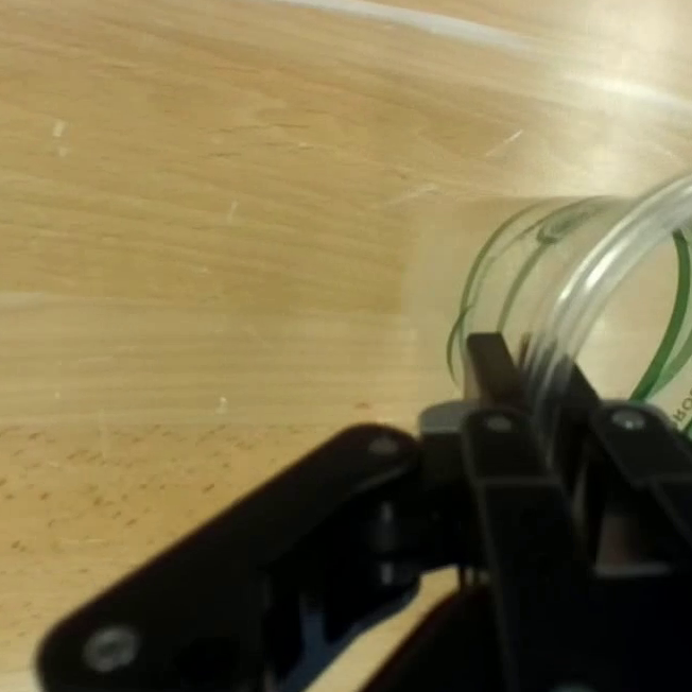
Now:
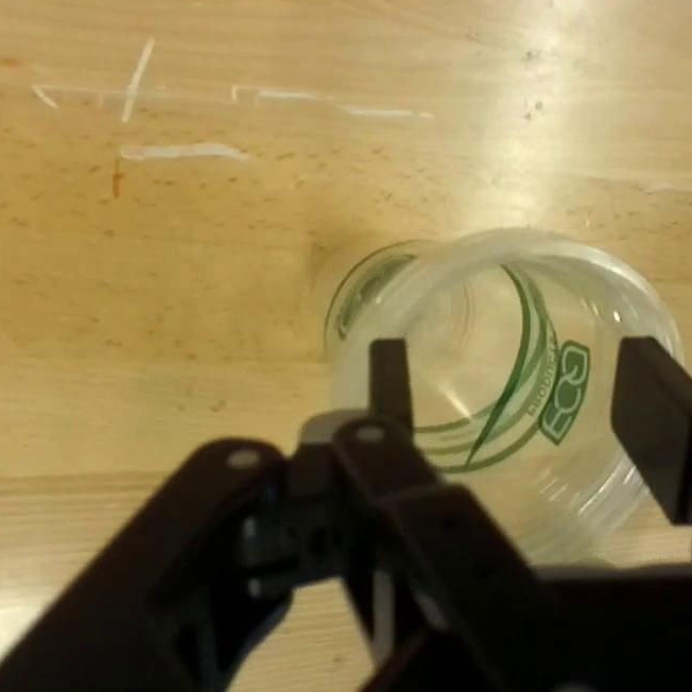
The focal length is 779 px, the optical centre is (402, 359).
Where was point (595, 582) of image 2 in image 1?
on the gripper
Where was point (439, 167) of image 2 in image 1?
hidden
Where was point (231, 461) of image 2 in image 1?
on the gripper
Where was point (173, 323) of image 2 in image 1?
hidden
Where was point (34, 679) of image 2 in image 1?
on the gripper
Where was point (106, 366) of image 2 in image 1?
hidden
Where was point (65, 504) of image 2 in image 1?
out of view
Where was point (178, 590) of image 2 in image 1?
on the gripper
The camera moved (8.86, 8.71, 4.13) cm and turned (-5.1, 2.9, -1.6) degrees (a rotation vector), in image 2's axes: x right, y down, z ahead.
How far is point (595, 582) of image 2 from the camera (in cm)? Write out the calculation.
In image 1: it moves with the camera, so can't triangulate
Estimated depth ≈ 9.1 cm
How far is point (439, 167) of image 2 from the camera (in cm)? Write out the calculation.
In image 1: hidden, so can't triangulate
Estimated depth ≈ 29.9 cm
